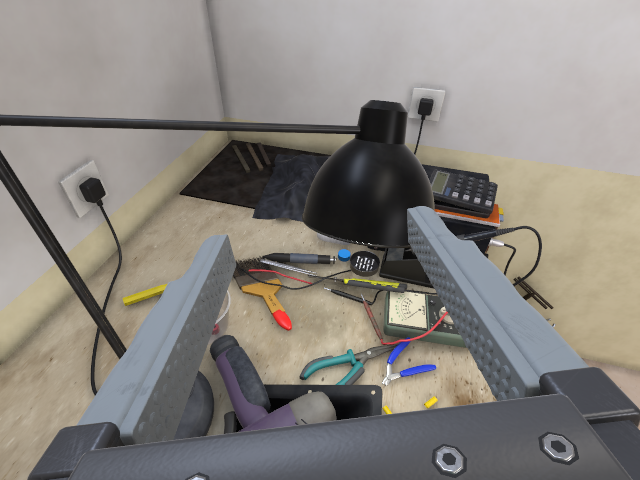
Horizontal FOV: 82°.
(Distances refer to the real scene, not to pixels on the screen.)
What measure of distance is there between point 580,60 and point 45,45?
42.36 inches

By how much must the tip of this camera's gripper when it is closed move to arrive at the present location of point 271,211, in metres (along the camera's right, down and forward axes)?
(-0.124, -0.072, 0.772)

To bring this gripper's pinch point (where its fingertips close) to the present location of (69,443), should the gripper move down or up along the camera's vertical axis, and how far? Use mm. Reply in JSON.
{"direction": "down", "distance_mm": 41}

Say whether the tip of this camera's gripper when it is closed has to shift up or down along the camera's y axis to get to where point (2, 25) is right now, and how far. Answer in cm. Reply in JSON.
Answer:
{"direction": "up", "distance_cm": 30.8}

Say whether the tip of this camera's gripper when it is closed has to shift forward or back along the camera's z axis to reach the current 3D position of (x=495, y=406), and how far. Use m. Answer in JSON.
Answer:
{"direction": "back", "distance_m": 0.110}

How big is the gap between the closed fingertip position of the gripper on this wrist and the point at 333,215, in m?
0.257

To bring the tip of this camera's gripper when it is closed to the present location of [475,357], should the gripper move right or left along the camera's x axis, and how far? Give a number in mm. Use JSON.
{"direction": "right", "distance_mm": 43}

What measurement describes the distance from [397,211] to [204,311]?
316mm

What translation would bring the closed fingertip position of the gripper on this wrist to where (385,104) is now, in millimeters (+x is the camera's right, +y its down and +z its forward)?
(77, -156, 256)

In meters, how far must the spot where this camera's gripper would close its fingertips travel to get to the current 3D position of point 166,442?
0.116

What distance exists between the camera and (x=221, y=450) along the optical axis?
0.190ft

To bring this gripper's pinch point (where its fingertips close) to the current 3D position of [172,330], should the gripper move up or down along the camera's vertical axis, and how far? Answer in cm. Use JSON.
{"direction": "down", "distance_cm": 2.7}

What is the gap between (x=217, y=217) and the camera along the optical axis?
927mm

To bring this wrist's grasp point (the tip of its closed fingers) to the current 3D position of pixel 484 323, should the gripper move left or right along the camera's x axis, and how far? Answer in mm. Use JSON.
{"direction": "right", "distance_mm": 41}

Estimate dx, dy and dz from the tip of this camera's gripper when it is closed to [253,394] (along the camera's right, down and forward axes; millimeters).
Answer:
(-96, 225, 361)

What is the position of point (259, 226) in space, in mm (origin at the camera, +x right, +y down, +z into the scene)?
(-150, -33, 904)

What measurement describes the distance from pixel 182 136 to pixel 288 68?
352 mm

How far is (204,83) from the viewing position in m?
1.043

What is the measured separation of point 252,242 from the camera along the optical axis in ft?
2.823

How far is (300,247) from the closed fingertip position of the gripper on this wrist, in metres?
0.684
